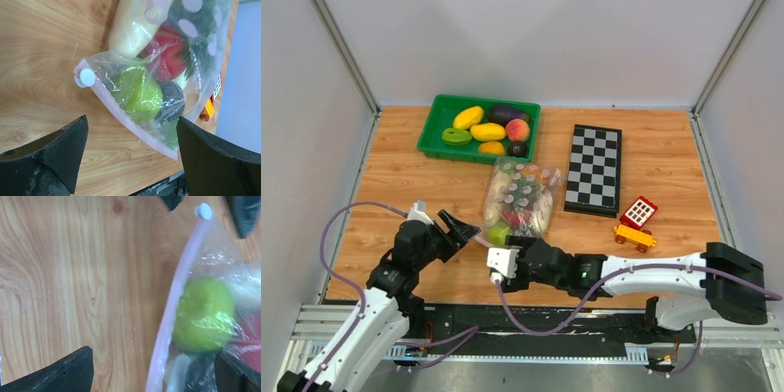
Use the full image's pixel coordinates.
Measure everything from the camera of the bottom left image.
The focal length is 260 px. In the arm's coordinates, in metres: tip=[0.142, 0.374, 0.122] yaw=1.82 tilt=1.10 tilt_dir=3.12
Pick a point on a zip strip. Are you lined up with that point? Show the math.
Zip strip: at (164, 360)
Where the gripper would land if it went straight down: (105, 357)
Offset right in the picture ≈ 0.034 m
Offset up in the picture ≈ -0.004 m
Picture right, in the arm's axes = (cos(yaw), sin(yaw)) = (cos(1.82), sin(1.82)) = (-0.247, 0.969)
Picture up, in the arm's axes = (-sin(yaw), cos(yaw)) = (-0.969, -0.247)
Move = offset right × picture right + offset up × picture up = 0.034 × (-0.247, 0.969) + (-0.004) × (-0.969, -0.247) = (-0.005, 0.034) m
Goal = tip + move = (0.142, 0.374) + (-0.005, 0.034) = (0.137, 0.408) m
Length of the move = √((-0.005)² + 0.034²) = 0.034 m
Lined up (within 0.02 m)? 0.034 ≥ 0.02, so no
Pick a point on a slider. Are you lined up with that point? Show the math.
Slider: at (204, 210)
Where the gripper would land if it went straight down: (105, 357)
Offset right in the picture ≈ 0.073 m
Offset up in the picture ≈ 0.135 m
Picture right, in the arm's axes = (cos(yaw), sin(yaw)) = (cos(1.82), sin(1.82)) = (-0.247, 0.969)
Picture up, in the arm's axes = (-sin(yaw), cos(yaw)) = (-0.969, -0.247)
Move = offset right × picture right + offset up × picture up = 0.073 × (-0.247, 0.969) + 0.135 × (-0.969, -0.247) = (-0.149, 0.037) m
Goal = tip + move = (0.142, 0.374) + (-0.149, 0.037) = (-0.007, 0.411) m
Length of the move = √((-0.149)² + 0.037²) = 0.154 m
Lined up (within 0.02 m)? 0.154 ≥ 0.02, so no
